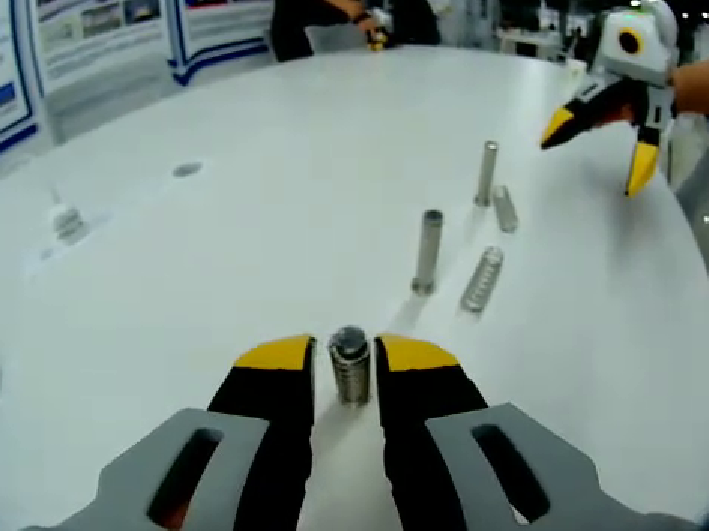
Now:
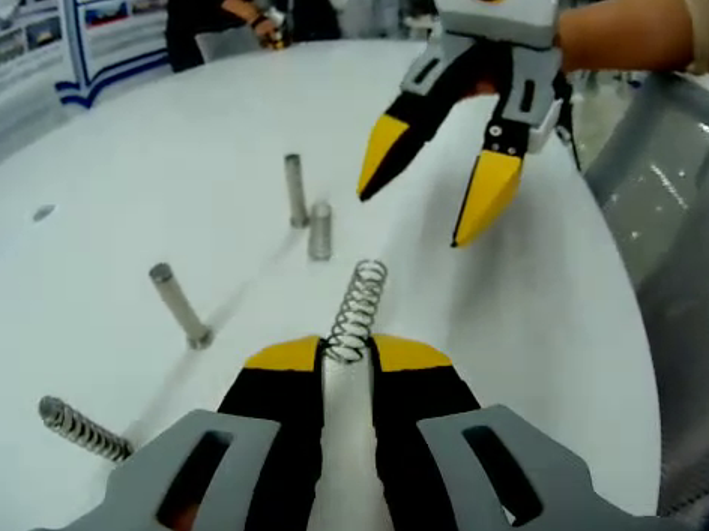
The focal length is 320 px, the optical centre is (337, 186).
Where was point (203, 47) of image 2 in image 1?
[312, 39]
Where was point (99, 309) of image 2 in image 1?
[295, 261]
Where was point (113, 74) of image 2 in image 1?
[211, 56]
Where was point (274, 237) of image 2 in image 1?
[460, 211]
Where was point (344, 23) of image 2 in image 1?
[443, 29]
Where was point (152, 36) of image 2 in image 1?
[252, 24]
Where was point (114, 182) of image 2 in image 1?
[268, 150]
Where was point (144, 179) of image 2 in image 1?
[305, 150]
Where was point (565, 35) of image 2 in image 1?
[677, 81]
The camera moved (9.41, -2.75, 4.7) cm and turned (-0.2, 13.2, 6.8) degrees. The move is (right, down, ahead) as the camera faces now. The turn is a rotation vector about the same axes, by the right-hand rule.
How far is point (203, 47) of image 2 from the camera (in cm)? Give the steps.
Match in image 1: (312, 39)
Lens distortion: too large to triangulate
Estimated depth ≈ 121.4 cm
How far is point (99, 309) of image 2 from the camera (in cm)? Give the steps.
Match in image 1: (295, 261)
Lens distortion: too large to triangulate
Estimated depth ≈ 16.9 cm
